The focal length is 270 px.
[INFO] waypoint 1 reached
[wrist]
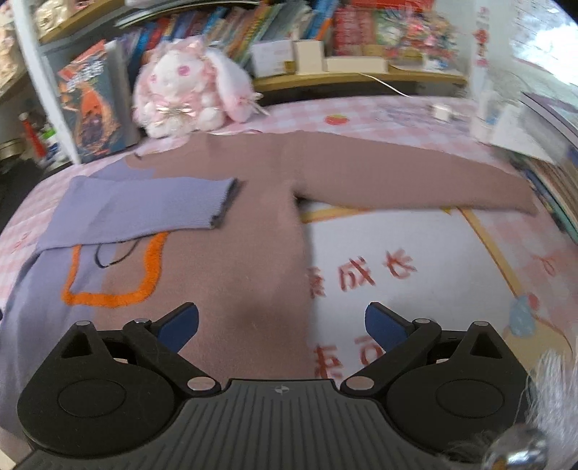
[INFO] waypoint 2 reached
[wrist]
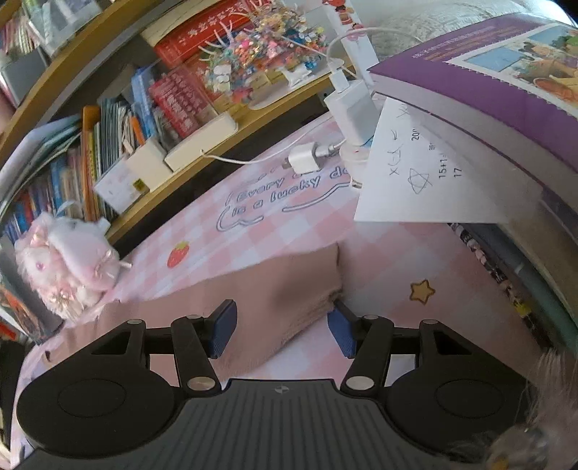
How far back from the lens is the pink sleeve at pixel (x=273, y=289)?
7.9 inches
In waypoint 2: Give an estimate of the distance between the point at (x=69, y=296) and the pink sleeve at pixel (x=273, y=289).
15.0 inches
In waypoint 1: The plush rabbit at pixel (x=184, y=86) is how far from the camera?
14.3 inches
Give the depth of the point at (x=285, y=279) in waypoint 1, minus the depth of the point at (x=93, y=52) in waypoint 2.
-3.3 inches
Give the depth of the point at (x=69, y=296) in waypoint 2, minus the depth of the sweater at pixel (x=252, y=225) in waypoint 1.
3.8 inches
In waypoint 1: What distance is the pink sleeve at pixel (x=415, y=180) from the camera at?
10.1 inches
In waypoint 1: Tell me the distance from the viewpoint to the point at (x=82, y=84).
14.2 inches
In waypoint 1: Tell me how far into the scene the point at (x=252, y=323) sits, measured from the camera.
6.9 inches
